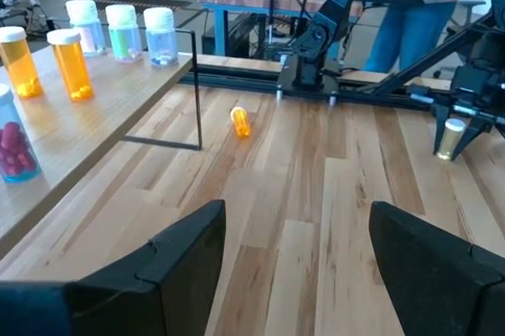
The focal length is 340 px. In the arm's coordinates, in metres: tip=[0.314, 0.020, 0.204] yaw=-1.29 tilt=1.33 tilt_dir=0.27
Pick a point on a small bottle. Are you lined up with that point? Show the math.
Small bottle: pixel (8, 36)
Where the gripper would land if it went straight down: below the picture
Gap right in the picture: about -0.249 m
Gap up in the picture: about 0.229 m
Picture right, in the arm's axes = (cos(yaw), sin(yaw)) = (cos(-1.29), sin(-1.29)) = (0.277, -0.961)
Picture up, in the arm's axes = (-sin(yaw), cos(yaw)) = (0.961, 0.277)
Move = gap right * picture right + gap up * picture up = -0.249 * (0.277, -0.961) + 0.229 * (0.961, 0.277) = (0.151, 0.303) m
New position = tip + move = (0.314, 0.020) + (0.151, 0.303) = (0.465, 0.323) m
Length of the move = sqrt(0.151^2 + 0.303^2) = 0.339 m
Lined up (within 0.02 m)? 0.339 >= 0.02, so no
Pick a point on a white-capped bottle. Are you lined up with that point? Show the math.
White-capped bottle: pixel (159, 19)
Where the gripper would land if it went straight down: below the picture
Gap right in the picture: about -0.144 m
Gap up in the picture: about 0.336 m
Picture right, in the arm's axes = (cos(yaw), sin(yaw)) = (cos(-1.29), sin(-1.29)) = (0.277, -0.961)
Picture up, in the arm's axes = (-sin(yaw), cos(yaw)) = (0.961, 0.277)
Move = gap right * picture right + gap up * picture up = -0.144 * (0.277, -0.961) + 0.336 * (0.961, 0.277) = (0.283, 0.231) m
New position = tip + move = (0.314, 0.020) + (0.283, 0.231) = (0.597, 0.251) m
Length of the move = sqrt(0.283^2 + 0.231^2) = 0.365 m
Lined up (within 0.02 m)? 0.365 >= 0.02, so no
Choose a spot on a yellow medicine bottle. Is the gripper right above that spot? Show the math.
Yellow medicine bottle: pixel (61, 37)
Where the gripper would land if it went straight down: below the picture
Gap right in the picture: about -0.201 m
Gap up in the picture: about 0.229 m
Picture right, in the arm's axes = (cos(yaw), sin(yaw)) = (cos(-1.29), sin(-1.29)) = (0.277, -0.961)
Picture up, in the arm's axes = (-sin(yaw), cos(yaw)) = (0.961, 0.277)
Move = gap right * picture right + gap up * picture up = -0.201 * (0.277, -0.961) + 0.229 * (0.961, 0.277) = (0.164, 0.257) m
New position = tip + move = (0.314, 0.020) + (0.164, 0.257) = (0.478, 0.277) m
Length of the move = sqrt(0.164^2 + 0.257^2) = 0.305 m
Lined up (within 0.02 m)? 0.305 >= 0.02, so no
